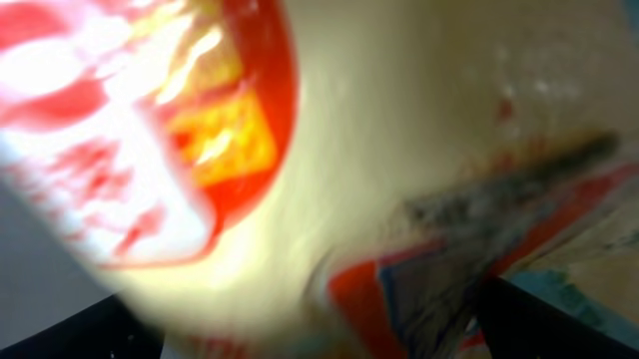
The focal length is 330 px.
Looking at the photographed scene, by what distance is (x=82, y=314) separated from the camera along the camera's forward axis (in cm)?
7.1

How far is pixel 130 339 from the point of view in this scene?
82 millimetres

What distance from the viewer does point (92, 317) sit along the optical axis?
7.0 centimetres

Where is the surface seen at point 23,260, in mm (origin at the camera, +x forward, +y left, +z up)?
(86, 80, -22)

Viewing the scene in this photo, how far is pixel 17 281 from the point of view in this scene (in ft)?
0.292

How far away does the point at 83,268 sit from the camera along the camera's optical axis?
0.089 meters

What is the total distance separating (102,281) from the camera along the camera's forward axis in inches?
3.62

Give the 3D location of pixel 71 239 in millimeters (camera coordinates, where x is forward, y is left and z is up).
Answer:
(85, 66, -16)

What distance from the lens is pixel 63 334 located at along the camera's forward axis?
0.208ft

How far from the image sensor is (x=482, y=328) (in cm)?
9.3

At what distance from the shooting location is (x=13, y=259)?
3.37 inches
